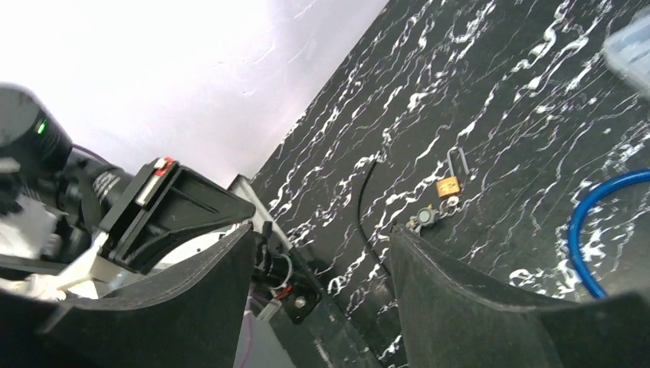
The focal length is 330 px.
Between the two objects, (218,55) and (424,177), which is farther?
(218,55)

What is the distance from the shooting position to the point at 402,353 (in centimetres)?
44.3

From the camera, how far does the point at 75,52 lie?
1.828 ft

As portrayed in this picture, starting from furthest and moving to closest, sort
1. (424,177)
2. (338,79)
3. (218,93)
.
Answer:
(338,79) > (218,93) > (424,177)

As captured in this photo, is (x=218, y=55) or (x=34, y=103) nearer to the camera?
(x=34, y=103)

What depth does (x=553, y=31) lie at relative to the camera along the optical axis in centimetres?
49.6

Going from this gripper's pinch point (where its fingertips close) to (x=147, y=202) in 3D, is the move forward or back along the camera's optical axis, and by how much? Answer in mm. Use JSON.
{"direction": "forward", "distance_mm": 130}

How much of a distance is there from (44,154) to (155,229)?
9.8cm

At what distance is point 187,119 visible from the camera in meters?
0.709

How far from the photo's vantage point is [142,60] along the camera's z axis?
61.3cm

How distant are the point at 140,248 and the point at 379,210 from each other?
1.214 ft

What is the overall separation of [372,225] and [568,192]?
0.272m

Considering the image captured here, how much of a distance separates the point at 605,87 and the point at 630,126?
67mm

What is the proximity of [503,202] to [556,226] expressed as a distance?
67 millimetres

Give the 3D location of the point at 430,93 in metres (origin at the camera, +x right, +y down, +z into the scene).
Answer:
(0.187, -0.168, 0.590)

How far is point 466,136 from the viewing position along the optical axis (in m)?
0.514

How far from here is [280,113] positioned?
81.2 centimetres

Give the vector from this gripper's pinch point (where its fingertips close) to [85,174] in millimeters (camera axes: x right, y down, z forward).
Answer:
(-207, -30, 137)

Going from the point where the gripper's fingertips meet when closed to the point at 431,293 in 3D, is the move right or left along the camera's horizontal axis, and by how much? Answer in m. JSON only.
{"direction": "right", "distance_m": 0.030}

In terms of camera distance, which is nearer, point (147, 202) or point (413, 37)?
point (147, 202)

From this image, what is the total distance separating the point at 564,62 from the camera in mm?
468

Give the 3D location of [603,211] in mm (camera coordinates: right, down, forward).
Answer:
(316, 27, 373)

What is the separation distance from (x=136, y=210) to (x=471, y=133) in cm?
46.1

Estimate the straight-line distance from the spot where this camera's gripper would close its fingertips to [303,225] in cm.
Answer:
50.1

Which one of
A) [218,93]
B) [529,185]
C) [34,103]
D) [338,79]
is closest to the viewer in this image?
[34,103]

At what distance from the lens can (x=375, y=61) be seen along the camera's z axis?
71.1 centimetres

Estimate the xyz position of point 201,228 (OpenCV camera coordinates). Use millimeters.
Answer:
(-115, 37, 306)
